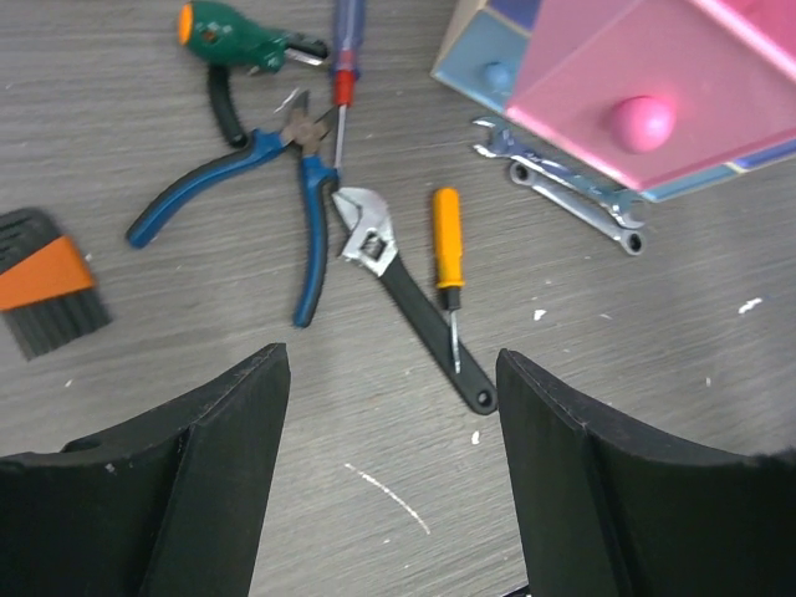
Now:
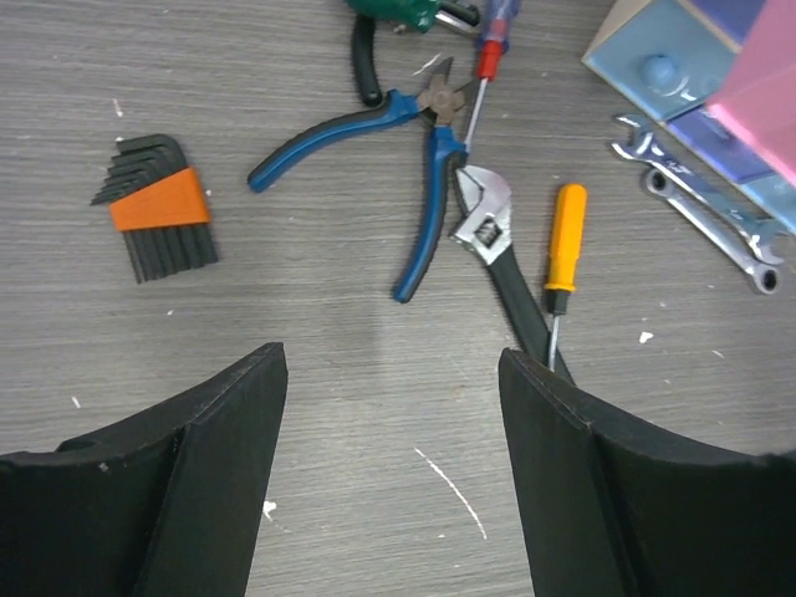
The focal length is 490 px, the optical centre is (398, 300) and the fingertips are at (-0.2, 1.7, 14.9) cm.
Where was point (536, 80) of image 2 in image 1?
[393, 99]
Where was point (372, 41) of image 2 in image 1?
[228, 86]
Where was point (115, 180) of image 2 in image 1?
out of view
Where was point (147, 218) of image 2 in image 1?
[25, 294]
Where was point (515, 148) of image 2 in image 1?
[385, 164]
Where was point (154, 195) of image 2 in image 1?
[30, 270]
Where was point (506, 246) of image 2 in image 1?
[393, 256]
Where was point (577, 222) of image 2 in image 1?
[454, 221]
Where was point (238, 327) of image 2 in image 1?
[143, 384]
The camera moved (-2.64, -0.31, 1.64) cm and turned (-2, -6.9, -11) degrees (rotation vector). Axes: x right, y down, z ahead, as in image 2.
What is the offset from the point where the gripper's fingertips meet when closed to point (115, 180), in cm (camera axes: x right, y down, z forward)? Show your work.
Same point in image 1: out of view, so can't triangulate
Estimated depth ≈ 27.0 cm
Right of the camera ≈ -15.8 cm
Down from the camera ≈ -6.7 cm
Offset = (right, down, depth) - fingertips = (-15.8, -6.7, 27.0) - (-0.2, 1.7, 14.9) = (-15.6, -8.4, 12.1) cm
Would the fingertips close on that exact spot? no
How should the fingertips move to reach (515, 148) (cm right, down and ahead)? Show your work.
Same point in image 1: (385, 164)
Lens distortion: small
Corrected for the turn = (385, 164) rotated by (2, 6.9, 11) degrees = (472, 150)
Shift in x = 472 - 515 = -43 px
Pixels from centre = 472 - 398 = 74 px
Depth = (focal length × move right - pixels from centre × move ahead) / shift = (490 × (-2.64) - 74 × 1.64) / (-43) = (-1293.6 - 121.36) / (-43) = -1414.96 / (-43) = 32.9 cm
Right of the camera = (x - centre x) × depth / focal length = (515 - 398) × 32.9 / 490 = 7.9 cm
Down from the camera = (y - centre y) × depth / focal length = (148 - 300) × 32.9 / 490 = -10.2 cm
Offset = (right, down, depth) - fingertips = (7.9, -10.2, 32.9) - (-0.2, 1.7, 14.9) = (8.1, -11.9, 18.0) cm
Would the fingertips close on that exact spot? no
